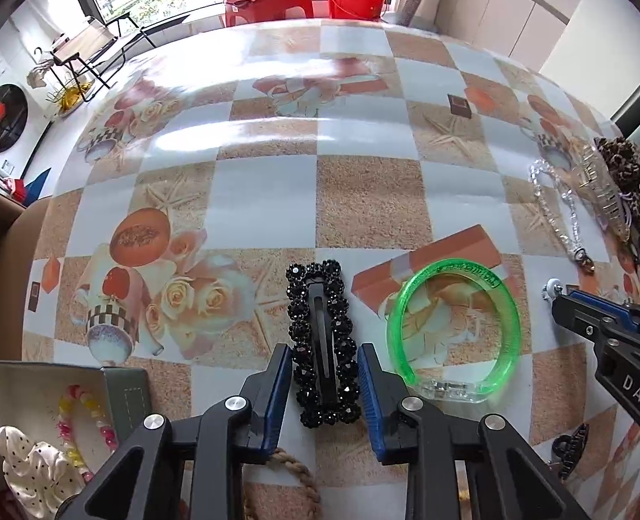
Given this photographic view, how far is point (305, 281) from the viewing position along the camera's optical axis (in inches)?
5.24

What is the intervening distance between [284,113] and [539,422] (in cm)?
26.5

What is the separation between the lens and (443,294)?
13.3cm

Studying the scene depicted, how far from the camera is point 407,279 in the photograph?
0.14 metres

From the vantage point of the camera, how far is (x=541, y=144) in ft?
0.56

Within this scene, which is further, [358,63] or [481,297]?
[358,63]

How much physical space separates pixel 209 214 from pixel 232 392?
9.8 centimetres

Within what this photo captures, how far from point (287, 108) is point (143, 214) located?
0.12 meters

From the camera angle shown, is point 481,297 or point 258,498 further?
point 481,297

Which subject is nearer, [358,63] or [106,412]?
[106,412]

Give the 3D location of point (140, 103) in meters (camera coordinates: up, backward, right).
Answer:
(0.151, -0.186, -0.168)

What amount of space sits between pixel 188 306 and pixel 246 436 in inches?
3.43

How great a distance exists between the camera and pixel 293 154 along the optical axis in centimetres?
16.0

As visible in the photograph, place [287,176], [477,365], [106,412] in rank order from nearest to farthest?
[106,412], [477,365], [287,176]

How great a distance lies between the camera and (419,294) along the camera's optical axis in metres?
0.13

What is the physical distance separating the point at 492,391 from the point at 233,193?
17.9 cm

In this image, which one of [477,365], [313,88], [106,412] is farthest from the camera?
[313,88]

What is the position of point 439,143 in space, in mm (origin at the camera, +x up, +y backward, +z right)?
(81, -165, 81)

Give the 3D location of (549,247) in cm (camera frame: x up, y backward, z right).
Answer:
(1.2, -14.2, 15.9)

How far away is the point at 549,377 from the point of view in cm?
11.4

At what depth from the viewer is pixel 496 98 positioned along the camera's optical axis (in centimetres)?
18.2

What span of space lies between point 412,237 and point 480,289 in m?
0.05

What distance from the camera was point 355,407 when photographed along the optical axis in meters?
0.11
